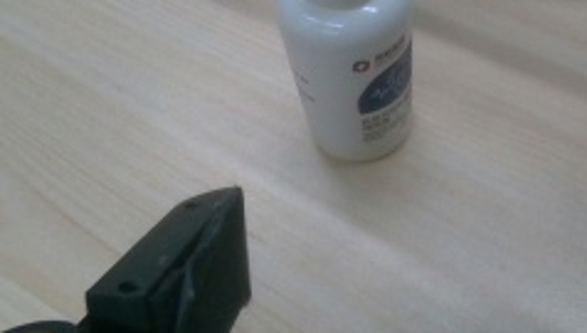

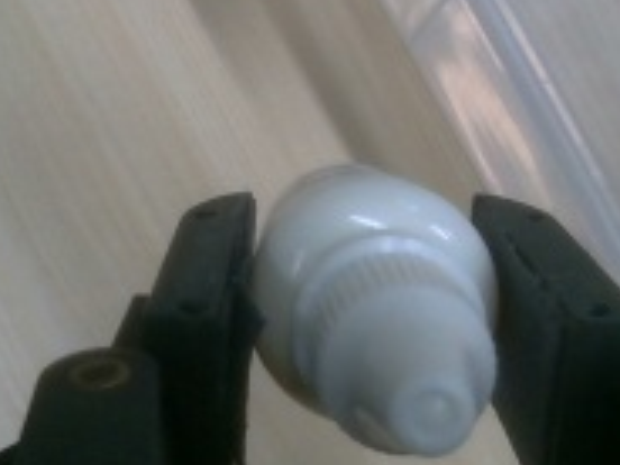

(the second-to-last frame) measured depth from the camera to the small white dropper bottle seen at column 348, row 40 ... 113 mm
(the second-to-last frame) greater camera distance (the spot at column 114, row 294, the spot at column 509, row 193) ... the spot at column 509, row 193
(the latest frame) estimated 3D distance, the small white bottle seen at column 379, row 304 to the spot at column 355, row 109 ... 182 mm
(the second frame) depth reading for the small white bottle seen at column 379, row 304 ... 76 mm
